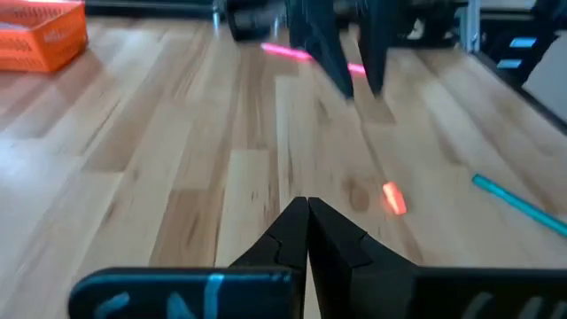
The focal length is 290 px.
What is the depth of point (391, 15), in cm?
21.0
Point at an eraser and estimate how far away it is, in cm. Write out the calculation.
Pixel: (393, 198)
Edges: (387, 183), (402, 214)
Apparent size = sqrt((402 - 387)^2 + (214 - 183)^2) = 34 px
Physical size ≈ 2.8 cm
Depth = focal length * physical size / apparent size = 290 * 2.8 / 34 = 23.9 cm
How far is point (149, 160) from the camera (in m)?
0.26
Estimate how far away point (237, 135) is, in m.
0.29
